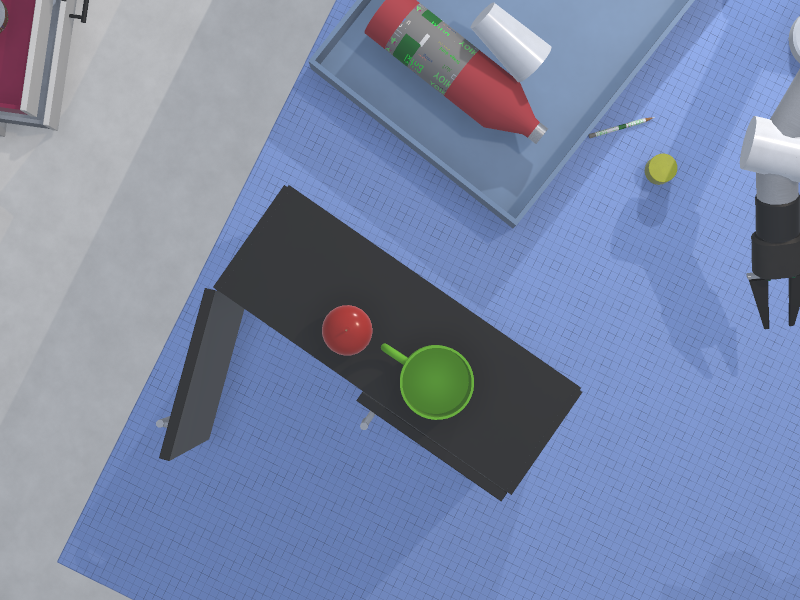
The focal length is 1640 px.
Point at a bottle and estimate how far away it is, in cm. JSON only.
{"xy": [454, 67], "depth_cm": 245.4}
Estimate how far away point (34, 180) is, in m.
3.425
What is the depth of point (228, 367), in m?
2.529
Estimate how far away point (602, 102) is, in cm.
254.0
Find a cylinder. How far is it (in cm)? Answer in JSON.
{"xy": [661, 169], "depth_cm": 249.8}
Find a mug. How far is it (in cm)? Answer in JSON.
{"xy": [434, 380], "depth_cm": 209.1}
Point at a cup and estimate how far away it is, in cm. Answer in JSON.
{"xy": [510, 41], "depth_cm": 242.4}
